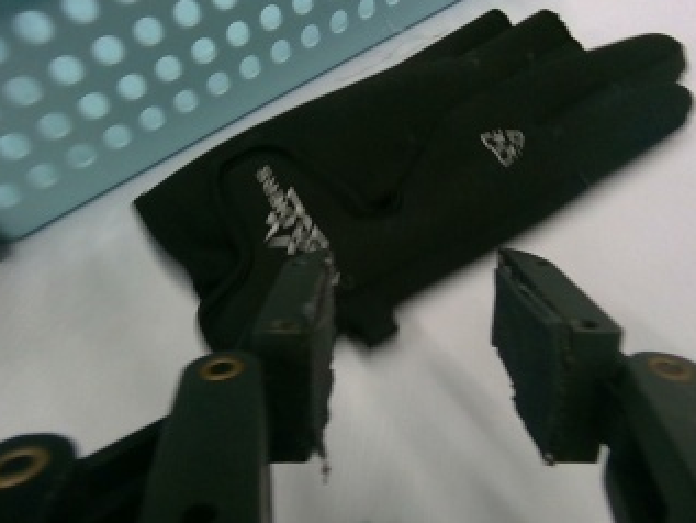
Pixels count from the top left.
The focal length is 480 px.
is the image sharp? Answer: No, it's a bit soft and blurry overall.
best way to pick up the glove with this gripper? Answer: pinch a fold of fabric
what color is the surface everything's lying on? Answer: white or pale grey
Depth order question: does the teal basket at pixel x=130, y=97 come after the spot at pixel x=633, y=473 going away from the camera? Answer in JSON. Answer: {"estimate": true}
